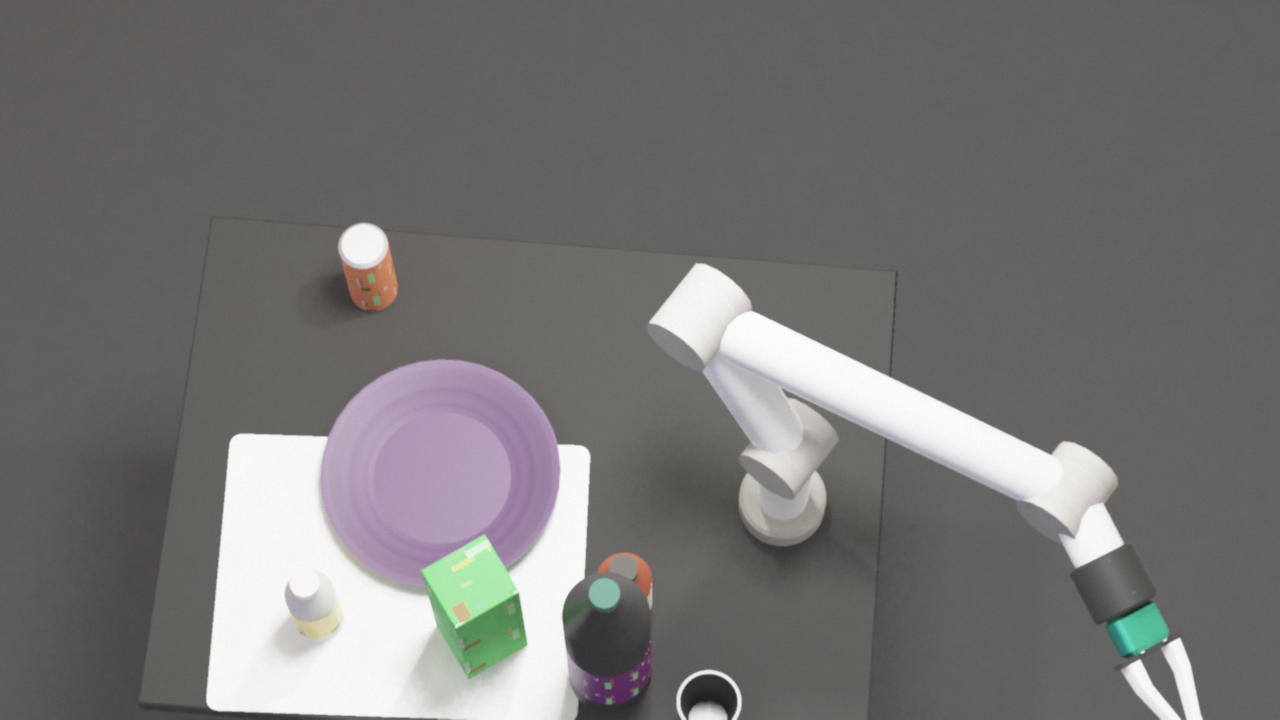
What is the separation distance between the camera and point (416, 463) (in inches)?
127.04

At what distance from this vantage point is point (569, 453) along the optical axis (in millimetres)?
3234

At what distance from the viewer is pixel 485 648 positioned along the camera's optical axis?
3.076 metres

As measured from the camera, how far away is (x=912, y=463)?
13.400 feet

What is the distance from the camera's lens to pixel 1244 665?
13.062 feet

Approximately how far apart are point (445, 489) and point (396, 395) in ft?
0.391

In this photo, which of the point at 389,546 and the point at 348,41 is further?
the point at 348,41

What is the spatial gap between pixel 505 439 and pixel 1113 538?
2.259 ft

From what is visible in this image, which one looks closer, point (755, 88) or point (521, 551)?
point (521, 551)

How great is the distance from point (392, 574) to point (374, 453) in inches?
5.71

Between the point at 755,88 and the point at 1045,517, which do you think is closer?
the point at 1045,517

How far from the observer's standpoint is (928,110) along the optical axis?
14.009ft

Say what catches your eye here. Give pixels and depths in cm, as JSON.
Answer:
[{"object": "plate", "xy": [439, 468], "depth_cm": 322.5}]

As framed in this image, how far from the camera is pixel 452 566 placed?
2.973m

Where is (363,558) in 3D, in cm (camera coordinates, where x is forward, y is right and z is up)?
(317.1, -29.6, -21.3)

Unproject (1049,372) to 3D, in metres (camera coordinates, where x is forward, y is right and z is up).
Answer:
(4.129, 0.571, -0.017)

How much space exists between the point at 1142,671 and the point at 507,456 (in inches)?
29.05

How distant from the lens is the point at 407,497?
3.213m
